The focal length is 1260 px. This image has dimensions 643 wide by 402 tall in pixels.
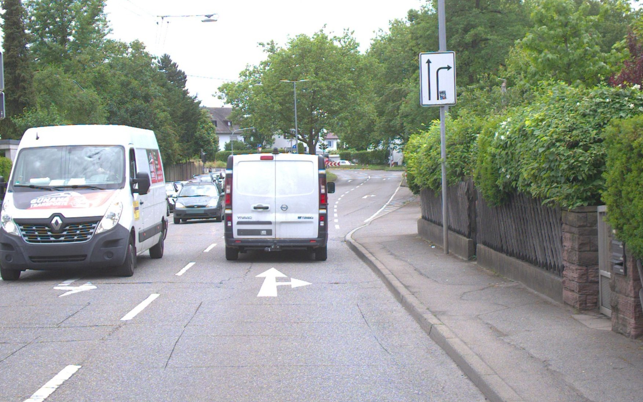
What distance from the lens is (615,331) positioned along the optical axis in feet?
36.0

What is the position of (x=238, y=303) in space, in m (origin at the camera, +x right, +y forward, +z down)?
(-0.98, 14.85, 1.20)

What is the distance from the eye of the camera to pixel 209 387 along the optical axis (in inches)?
349

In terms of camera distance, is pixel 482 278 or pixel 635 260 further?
pixel 482 278

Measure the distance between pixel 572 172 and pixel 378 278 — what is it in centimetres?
631

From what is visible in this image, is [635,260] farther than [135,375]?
Yes

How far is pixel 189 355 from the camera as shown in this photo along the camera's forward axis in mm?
10446

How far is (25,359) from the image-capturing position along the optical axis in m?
10.3

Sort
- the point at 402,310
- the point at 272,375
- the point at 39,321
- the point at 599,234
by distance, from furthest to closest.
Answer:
the point at 402,310, the point at 39,321, the point at 599,234, the point at 272,375

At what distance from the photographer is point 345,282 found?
17.9m

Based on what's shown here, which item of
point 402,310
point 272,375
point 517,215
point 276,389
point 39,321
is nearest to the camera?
point 276,389

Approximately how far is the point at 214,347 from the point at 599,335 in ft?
11.0

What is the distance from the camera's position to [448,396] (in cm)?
847

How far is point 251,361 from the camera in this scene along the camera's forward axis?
10179 millimetres

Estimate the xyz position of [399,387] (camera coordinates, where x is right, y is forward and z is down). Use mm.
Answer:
(560, 8970, 1316)

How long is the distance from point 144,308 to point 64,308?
964 millimetres

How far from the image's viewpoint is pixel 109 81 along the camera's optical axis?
6453cm

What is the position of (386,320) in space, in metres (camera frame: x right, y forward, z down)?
(0.69, 13.25, 1.25)

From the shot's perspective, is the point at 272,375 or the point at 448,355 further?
the point at 448,355

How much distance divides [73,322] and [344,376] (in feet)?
14.7

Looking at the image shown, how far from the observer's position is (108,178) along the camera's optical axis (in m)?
19.9

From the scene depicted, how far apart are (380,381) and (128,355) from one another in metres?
2.42

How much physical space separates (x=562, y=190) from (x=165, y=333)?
13.8 ft
